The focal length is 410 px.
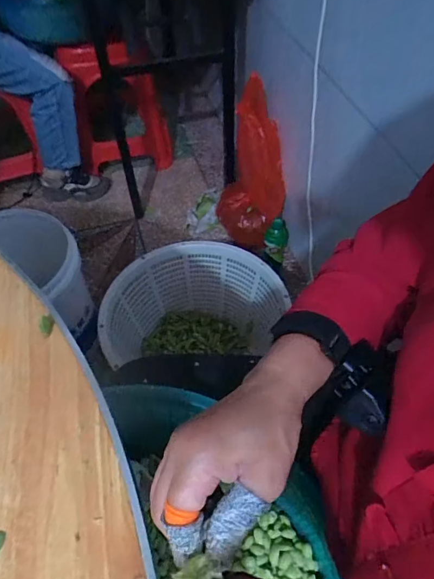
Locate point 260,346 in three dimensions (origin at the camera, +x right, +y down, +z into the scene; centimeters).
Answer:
(12.2, 16.1, 117.4)

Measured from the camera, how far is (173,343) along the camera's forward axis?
1200 mm

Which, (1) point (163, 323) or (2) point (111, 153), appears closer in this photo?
(1) point (163, 323)

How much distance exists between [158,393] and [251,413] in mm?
240

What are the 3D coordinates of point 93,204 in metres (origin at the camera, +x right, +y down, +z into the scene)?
(-0.526, -0.362, 1.775)

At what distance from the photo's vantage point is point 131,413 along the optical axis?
0.472 meters

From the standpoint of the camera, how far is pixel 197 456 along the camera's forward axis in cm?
22.5

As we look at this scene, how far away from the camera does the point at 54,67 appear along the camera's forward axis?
1.394m

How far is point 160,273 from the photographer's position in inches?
44.64

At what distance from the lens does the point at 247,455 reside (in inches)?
9.11

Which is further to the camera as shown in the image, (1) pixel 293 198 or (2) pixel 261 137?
(1) pixel 293 198

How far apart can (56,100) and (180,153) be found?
2.382 ft

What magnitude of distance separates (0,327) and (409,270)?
1.140 feet

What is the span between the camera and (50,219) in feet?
3.520

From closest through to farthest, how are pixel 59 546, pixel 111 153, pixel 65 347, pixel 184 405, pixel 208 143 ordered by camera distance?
pixel 59 546, pixel 65 347, pixel 184 405, pixel 111 153, pixel 208 143

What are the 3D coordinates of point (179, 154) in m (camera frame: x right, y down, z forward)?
(-0.182, -0.654, 2.009)

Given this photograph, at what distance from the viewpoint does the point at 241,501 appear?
0.755 ft

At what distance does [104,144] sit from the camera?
164.9 cm

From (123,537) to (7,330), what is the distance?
20.2 centimetres

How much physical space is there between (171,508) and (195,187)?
1.614 meters

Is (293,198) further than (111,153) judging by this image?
No

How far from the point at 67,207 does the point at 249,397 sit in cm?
168.8

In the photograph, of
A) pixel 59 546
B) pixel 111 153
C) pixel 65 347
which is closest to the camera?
pixel 59 546
